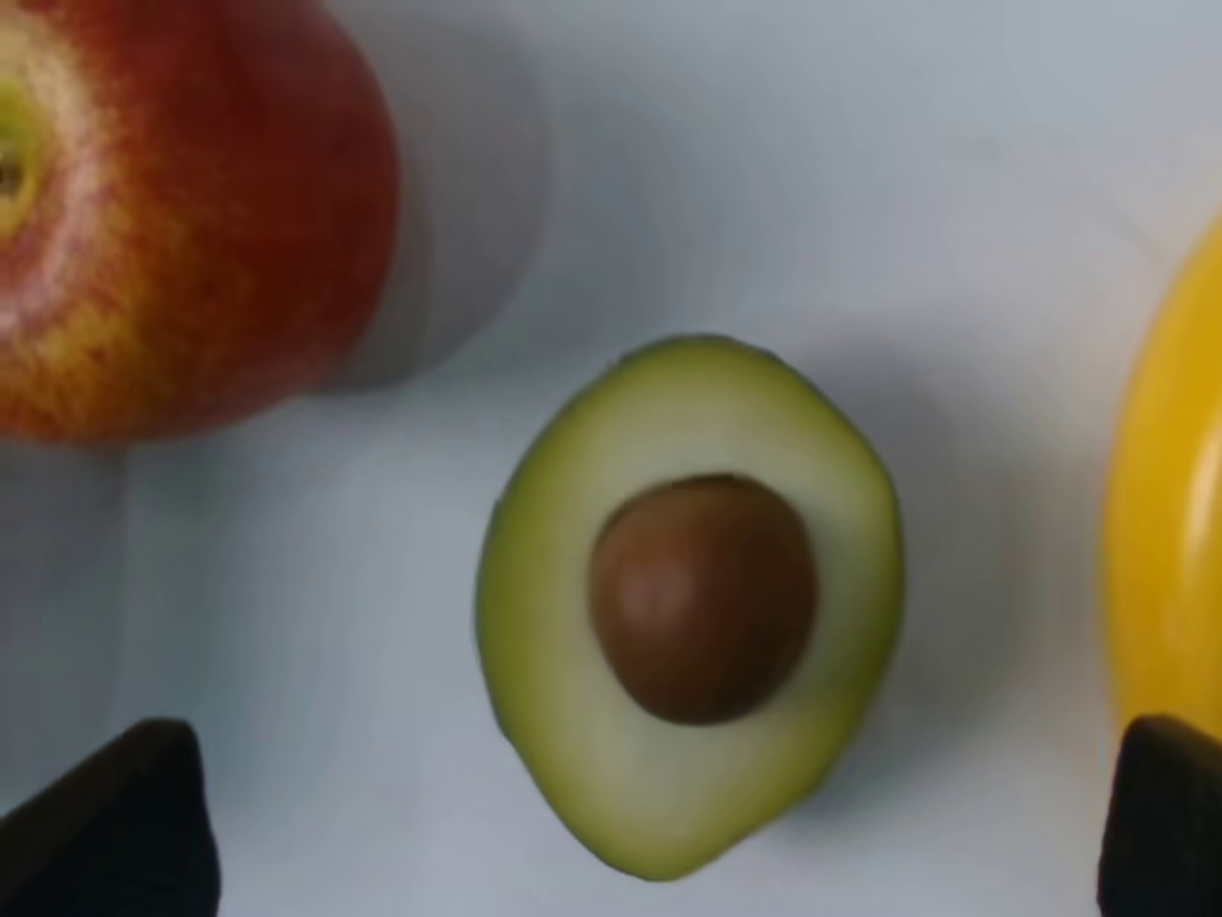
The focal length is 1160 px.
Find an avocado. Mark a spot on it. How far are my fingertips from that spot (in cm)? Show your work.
Where the fingertips would meet: at (639, 750), depth ≈ 12.0 cm
Avocado: at (697, 612), depth ≈ 16.2 cm
Ahead = object depth - fingertip depth = 16.2 - 12.0 = 4.2 cm
Right of the fingertips ≈ 0.9 cm
Down from the fingertips ≈ -0.9 cm
Distance = √(ahead² + right² + down²) = √(4.2² + 0.9² + (-0.9)²) = 4.4 cm
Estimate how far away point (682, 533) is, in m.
0.165
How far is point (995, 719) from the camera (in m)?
0.220
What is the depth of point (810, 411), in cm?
17.1
